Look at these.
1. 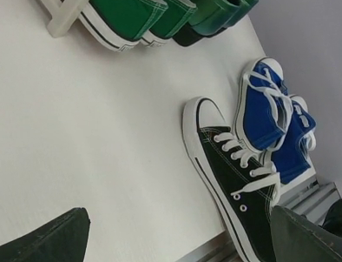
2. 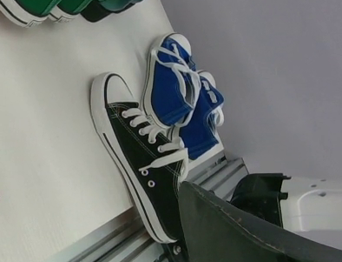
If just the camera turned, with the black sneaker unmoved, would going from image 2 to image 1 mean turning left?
yes

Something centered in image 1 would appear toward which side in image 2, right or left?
left

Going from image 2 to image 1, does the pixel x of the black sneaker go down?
no

